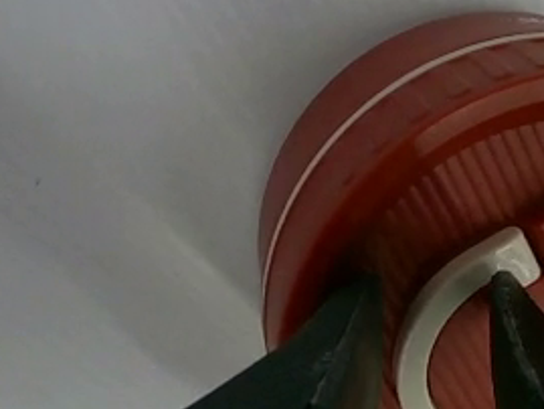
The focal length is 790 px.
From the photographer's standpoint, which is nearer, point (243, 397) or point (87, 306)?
point (243, 397)

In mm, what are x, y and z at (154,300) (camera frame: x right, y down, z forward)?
(-28, 24, 207)

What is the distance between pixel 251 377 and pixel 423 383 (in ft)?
0.21

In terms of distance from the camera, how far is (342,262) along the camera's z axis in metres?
0.14

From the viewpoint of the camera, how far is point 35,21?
0.18 m

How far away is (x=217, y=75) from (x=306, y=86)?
0.81 inches

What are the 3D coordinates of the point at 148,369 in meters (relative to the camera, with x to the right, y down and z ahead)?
(-0.031, 0.043, 0.216)

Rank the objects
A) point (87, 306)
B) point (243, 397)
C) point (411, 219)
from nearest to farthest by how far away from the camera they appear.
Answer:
point (243, 397), point (411, 219), point (87, 306)

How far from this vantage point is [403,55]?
0.559ft

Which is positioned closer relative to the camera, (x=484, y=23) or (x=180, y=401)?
(x=484, y=23)

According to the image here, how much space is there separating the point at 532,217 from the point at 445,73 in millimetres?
32

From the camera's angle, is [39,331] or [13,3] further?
[39,331]

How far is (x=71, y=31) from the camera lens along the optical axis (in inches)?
7.07

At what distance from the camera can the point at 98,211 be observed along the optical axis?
0.20m

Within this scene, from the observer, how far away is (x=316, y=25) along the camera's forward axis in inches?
7.19

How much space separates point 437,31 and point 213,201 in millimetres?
68

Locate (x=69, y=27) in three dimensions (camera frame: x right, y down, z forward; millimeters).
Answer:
(-42, -38, 179)

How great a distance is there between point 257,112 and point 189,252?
4.0cm

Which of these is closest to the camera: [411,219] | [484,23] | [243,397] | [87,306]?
[243,397]

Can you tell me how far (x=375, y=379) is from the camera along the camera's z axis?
12.9 centimetres

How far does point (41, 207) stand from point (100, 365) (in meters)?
0.04

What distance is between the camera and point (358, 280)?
0.448ft

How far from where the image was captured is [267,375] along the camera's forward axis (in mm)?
97
